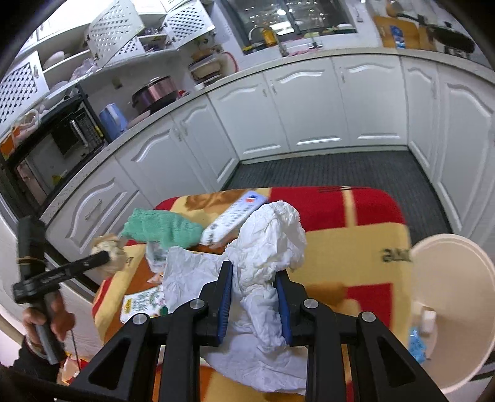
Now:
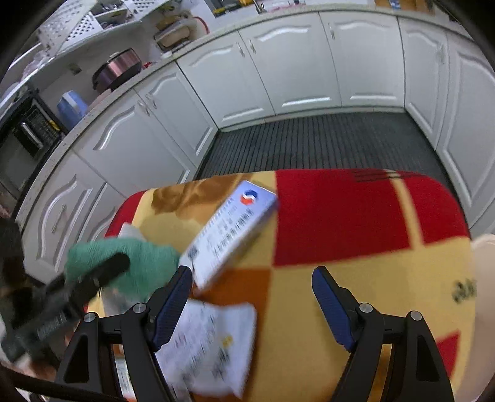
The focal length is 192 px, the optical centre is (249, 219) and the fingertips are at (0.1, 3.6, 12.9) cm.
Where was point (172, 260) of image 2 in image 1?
[199, 231]
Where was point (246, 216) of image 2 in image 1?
[248, 208]
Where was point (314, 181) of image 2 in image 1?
[293, 193]
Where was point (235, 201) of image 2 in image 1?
[242, 201]
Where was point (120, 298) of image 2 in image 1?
[159, 251]
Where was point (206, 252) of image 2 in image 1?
[221, 225]
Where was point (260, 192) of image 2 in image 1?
[258, 196]
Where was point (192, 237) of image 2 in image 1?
[213, 220]
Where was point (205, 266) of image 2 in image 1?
[220, 233]
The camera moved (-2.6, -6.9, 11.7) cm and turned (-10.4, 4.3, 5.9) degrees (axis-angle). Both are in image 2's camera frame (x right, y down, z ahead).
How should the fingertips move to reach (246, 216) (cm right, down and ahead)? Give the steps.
In image 1: (248, 208)
Lens distortion: small
Corrected for the turn = (248, 208) rotated by (10.4, -4.3, -5.9) degrees = (230, 173)
Shift in y = 173 − 216 = -43 px
Pixels from centre = 173 − 219 = -46 px
Depth = (focal length × move down − pixels from centre × move ahead) / shift = (192 × (-6.9) − (-46) × 11.7) / (-43) = (-1324.8 − (-538.2)) / (-43) = -786.6 / (-43) = 18.3 cm
Right of the camera = (x − centre x) × depth / focal length = (246 − 249) × 18.3 / 192 = -0.3 cm
Down from the camera = (y − centre y) × depth / focal length = (216 − 219) × 18.3 / 192 = -0.3 cm
Offset = (right, down, depth) − fingertips = (-0.3, -0.3, 18.3) − (0.1, 3.6, 12.9) = (-0.4, -3.9, 5.4) cm
Is that point where the fingertips would close? no
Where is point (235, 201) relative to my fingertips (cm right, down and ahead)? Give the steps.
In image 1: (242, 201)
Lens distortion: small
Corrected for the turn = (242, 201) rotated by (10.4, -4.3, -5.9) degrees = (223, 166)
Shift in y = 166 − 201 = -35 px
Pixels from centre = 166 − 219 = -53 px
Depth = (focal length × move down − pixels from centre × move ahead) / shift = (192 × (-6.9) − (-53) × 11.7) / (-35) = (-1324.8 − (-620.1)) / (-35) = -704.7 / (-35) = 20.1 cm
Right of the camera = (x − centre x) × depth / focal length = (235 − 249) × 20.1 / 192 = -1.5 cm
Down from the camera = (y − centre y) × depth / focal length = (201 − 219) × 20.1 / 192 = -1.9 cm
Offset = (right, down, depth) − fingertips = (-1.5, -1.9, 20.1) − (0.1, 3.6, 12.9) = (-1.6, -5.5, 7.2) cm
Is that point where the fingertips would close? no
